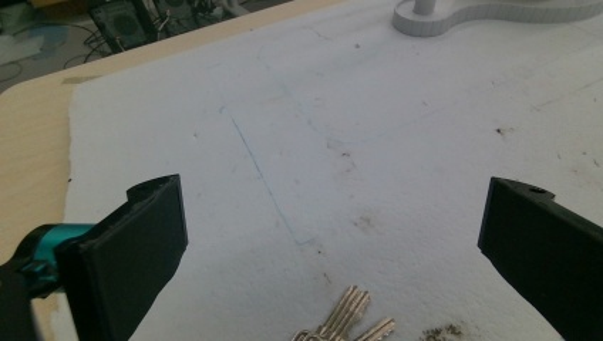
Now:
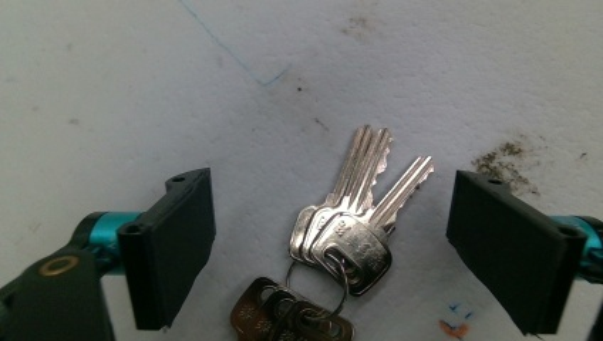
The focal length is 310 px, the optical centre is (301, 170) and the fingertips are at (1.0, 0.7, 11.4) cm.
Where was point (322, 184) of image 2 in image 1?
[317, 318]
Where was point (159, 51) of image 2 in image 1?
[245, 209]
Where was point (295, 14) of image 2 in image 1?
[328, 207]
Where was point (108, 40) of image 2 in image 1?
[220, 196]
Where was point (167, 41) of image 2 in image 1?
[251, 205]
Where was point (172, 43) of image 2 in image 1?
[254, 206]
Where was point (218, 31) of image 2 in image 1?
[281, 206]
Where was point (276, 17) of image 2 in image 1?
[317, 206]
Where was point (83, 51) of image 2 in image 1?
[205, 199]
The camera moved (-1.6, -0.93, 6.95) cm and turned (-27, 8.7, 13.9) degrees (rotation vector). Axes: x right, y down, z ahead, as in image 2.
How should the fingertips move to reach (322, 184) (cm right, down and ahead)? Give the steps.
In image 1: (317, 318)
Lens distortion: small
With the camera's turn undone = (317, 318) rotated by (27, -8.7, -13.9) degrees = (285, 161)
Disparity in x = 285 − 322 = -37 px
Pixels from centre = 285 − 301 = -16 px
Depth = (focal length × move right − pixels from centre × move ahead) / disparity = (310 × (-1.6) − (-16) × 6.95) / (-37) = (-496 − (-111.2)) / (-37) = -384.8 / (-37) = 10.4 cm
Right of the camera = (x − centre x) × depth / focal length = (322 − 301) × 10.4 / 310 = 0.7 cm
Down from the camera = (y − centre y) × depth / focal length = (184 − 170) × 10.4 / 310 = 0.5 cm
Offset = (right, down, depth) − fingertips = (0.7, 0.5, 10.4) − (1.0, 0.7, 11.4) = (-0.3, -0.2, -1.0) cm
Between the fingers? yes
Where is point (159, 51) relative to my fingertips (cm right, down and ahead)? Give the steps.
In image 1: (245, 209)
Lens distortion: small, but the parallax is too slight for a reliable depth
Estimated depth ≈ 11.9 cm
Right of the camera = (x − centre x) × depth / focal length = (159 − 301) × 11.9 / 310 = -5.5 cm
Down from the camera = (y − centre y) × depth / focal length = (51 − 170) × 11.9 / 310 = -4.6 cm
Offset = (right, down, depth) − fingertips = (-5.5, -4.6, 11.9) − (1.0, 0.7, 11.4) = (-6.5, -5.3, 0.5) cm
Between the fingers? no
